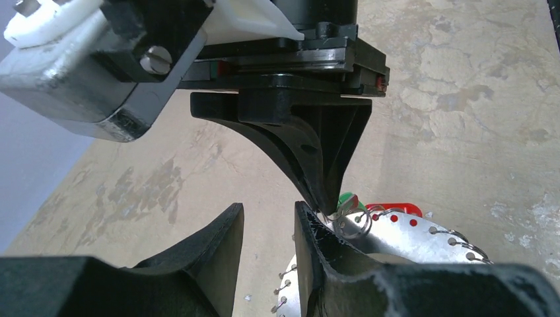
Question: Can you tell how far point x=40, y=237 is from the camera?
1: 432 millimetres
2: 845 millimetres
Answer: 1

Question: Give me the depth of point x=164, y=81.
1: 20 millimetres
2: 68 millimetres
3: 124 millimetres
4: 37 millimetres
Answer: 2

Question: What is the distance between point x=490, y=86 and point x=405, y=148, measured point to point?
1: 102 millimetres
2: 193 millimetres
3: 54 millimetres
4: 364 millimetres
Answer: 1

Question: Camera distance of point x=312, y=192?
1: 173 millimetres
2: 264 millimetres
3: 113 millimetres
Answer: 1

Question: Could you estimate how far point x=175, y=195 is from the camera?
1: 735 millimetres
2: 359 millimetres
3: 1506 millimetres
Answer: 2

